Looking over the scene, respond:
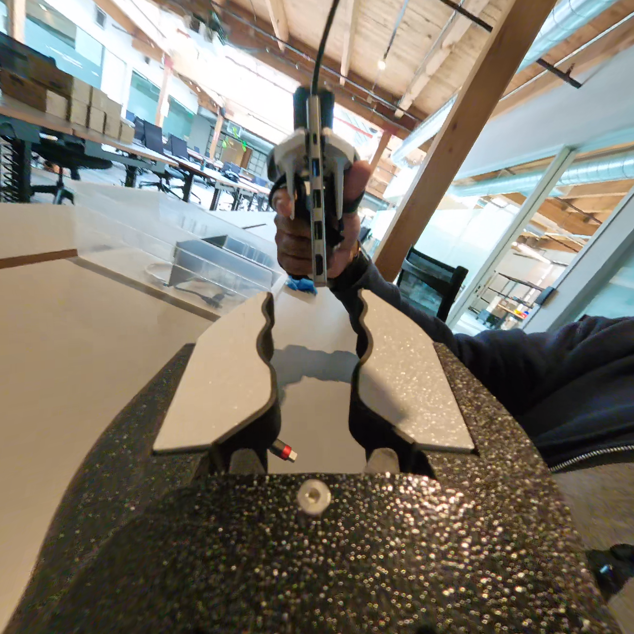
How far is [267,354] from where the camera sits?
10.3 centimetres

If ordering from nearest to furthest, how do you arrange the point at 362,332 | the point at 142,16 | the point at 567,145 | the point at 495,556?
1. the point at 495,556
2. the point at 362,332
3. the point at 567,145
4. the point at 142,16

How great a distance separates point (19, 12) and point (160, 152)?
10.355 feet

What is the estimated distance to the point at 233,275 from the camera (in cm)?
39.7

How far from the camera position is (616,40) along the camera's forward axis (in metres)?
2.19

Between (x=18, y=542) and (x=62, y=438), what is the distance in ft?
0.20

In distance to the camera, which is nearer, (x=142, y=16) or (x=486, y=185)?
(x=486, y=185)

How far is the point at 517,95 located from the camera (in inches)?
129.24

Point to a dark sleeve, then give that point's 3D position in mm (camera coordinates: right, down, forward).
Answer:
(514, 360), at (290, 64, 390)

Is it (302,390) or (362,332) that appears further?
(302,390)

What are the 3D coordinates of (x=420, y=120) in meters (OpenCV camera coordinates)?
(1.937, -3.686, 4.978)

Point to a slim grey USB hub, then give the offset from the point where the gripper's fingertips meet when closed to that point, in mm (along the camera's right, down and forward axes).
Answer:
(317, 212), offset (1, -60, 39)

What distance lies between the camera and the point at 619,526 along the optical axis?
23.7 cm

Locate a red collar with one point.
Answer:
(284, 452)

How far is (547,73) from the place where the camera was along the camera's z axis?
2.80 m

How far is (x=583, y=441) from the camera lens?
0.942 feet

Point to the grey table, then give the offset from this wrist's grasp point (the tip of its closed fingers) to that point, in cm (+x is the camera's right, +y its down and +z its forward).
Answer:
(86, 360), offset (-21.0, 5.1, 10.0)

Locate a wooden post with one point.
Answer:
(463, 137)

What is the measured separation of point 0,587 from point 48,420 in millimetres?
95

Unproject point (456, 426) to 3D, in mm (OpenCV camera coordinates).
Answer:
(34, 27, 65)

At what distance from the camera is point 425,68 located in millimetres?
3603

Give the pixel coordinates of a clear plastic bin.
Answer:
(212, 261)

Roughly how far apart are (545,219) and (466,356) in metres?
5.78
